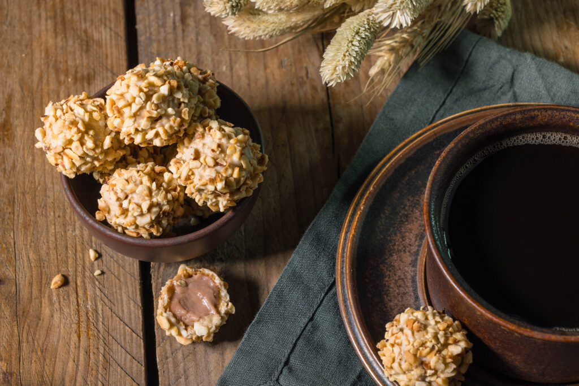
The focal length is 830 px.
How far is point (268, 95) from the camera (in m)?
0.421
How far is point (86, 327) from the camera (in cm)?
37.7
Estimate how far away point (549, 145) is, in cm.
33.0
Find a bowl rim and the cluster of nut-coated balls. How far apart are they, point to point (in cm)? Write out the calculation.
Bowl rim: pixel (161, 240), depth: about 33.9 cm
Cluster of nut-coated balls: pixel (153, 147), depth: about 35.5 cm
Offset across the image: about 3.9 cm
Depth offset = 35.5 - 33.9 = 1.6 cm
Total distance = sqrt(offset across the image^2 + depth offset^2) = sqrt(3.9^2 + 1.6^2) = 4.2 cm
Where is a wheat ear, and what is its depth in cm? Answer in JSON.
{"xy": [269, 22], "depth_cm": 39.8}
